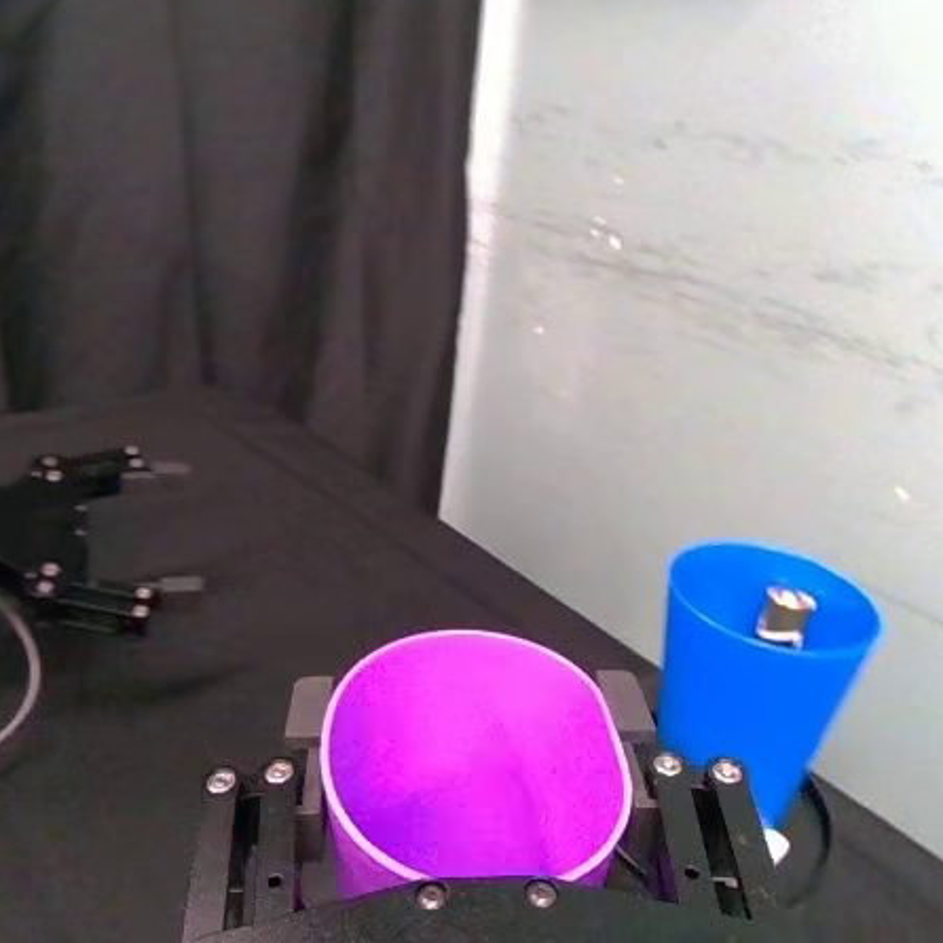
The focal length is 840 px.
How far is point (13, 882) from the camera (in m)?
0.35
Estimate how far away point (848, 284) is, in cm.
65.6
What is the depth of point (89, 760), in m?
0.41
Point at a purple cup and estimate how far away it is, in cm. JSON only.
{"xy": [472, 757], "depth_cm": 16.5}
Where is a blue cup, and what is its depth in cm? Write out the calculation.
Position in the image: (745, 698)
Edge pixels: (667, 630), (834, 716)
Size in pixels = sqrt((834 - 667)^2 + (716 - 630)^2) = 188 px
Actual size ≈ 5.4 cm
Distance = focal length * actual size / size in pixels = 840 * 5.4 / 188 = 24.1 cm
